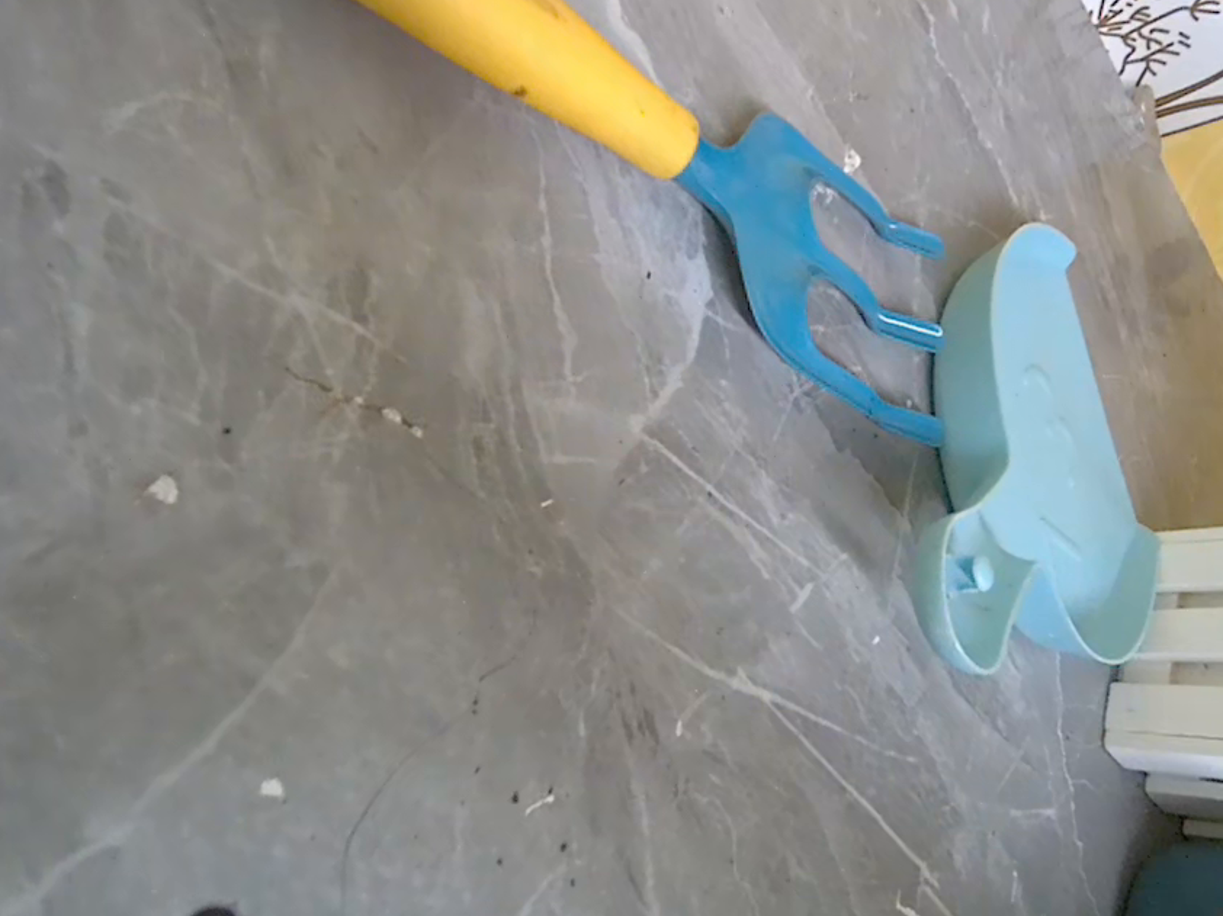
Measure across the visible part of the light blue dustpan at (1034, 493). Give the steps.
Real size ≈ 14.2 cm
Opposite edges: (1034, 224), (1034, 640)
Size in pixels = 640 - 224 = 416 px
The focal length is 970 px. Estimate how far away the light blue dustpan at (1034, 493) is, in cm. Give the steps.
Distance from the camera = focal length × real size / size in pixels = 970 × 14.2 / 416 = 33.1 cm
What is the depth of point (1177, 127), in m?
0.536
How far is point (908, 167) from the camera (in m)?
0.336
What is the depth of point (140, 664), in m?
0.153
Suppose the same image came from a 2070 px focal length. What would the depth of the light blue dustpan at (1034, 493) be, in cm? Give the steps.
Distance from the camera = focal length × real size / size in pixels = 2070 × 14.2 / 416 = 70.7 cm
